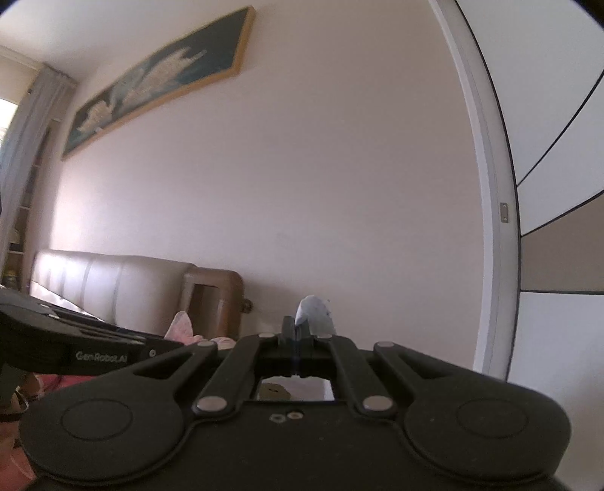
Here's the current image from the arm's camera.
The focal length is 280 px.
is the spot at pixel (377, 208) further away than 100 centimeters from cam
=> nope
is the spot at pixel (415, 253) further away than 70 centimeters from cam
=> nope
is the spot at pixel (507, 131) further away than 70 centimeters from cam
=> nope
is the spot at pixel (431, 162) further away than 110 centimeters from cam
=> nope
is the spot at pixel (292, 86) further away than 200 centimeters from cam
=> nope
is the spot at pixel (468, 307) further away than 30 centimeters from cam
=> yep
